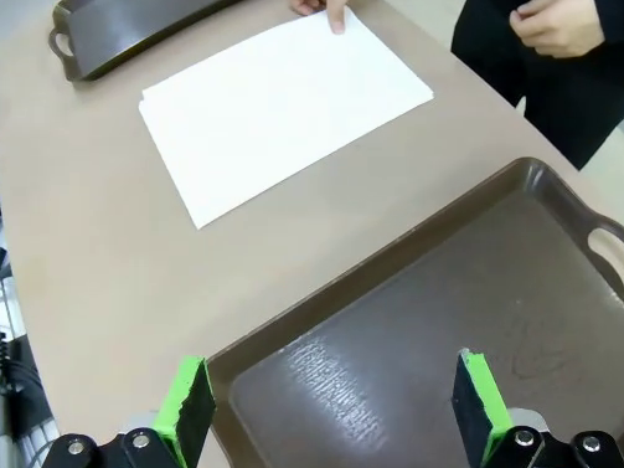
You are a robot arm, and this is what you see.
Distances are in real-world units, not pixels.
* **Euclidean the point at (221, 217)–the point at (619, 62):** 529mm
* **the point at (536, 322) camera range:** 361mm
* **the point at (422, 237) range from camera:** 393mm
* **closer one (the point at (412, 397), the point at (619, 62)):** the point at (412, 397)
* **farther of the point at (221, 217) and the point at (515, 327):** the point at (221, 217)
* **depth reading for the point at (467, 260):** 395mm
